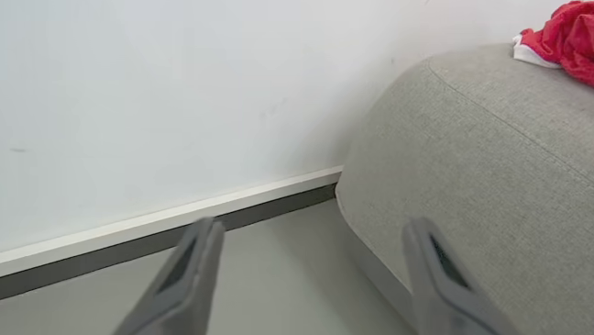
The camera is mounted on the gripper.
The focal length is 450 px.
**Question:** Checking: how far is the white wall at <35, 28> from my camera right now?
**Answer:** 38.6 cm

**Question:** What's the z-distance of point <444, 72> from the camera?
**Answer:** 49.7 cm

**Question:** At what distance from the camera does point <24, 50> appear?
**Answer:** 39.1 cm

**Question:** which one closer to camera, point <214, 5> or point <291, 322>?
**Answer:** point <214, 5>

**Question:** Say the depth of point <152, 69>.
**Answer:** 47.1 cm

